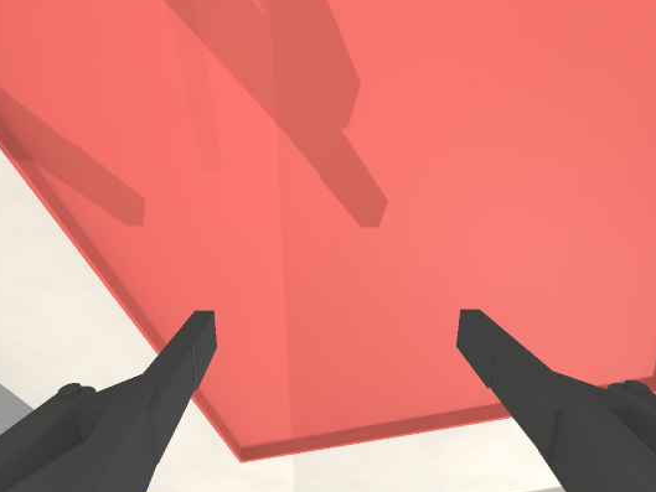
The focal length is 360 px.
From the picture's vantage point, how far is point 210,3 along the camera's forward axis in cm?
11.5

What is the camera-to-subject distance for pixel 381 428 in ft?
0.785

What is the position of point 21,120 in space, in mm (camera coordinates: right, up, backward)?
(-118, 48, -131)

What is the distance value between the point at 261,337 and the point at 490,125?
148 millimetres

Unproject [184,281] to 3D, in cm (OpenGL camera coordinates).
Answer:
(-7.1, -1.8, -17.3)

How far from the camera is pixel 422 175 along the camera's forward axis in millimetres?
149

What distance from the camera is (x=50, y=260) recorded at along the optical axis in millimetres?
168

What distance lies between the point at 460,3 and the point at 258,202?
0.331ft

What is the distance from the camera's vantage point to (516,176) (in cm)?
15.1

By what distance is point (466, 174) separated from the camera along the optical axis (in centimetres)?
15.0

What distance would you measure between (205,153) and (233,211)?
0.089ft

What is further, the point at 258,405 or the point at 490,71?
the point at 258,405

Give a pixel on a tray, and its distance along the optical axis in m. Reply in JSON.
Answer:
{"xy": [354, 159], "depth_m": 0.145}

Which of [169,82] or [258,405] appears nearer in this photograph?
[169,82]

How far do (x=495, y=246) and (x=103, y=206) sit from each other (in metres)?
0.177

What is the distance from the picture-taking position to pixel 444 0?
0.389 ft

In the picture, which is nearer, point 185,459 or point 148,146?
point 148,146

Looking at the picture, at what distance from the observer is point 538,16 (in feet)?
0.401
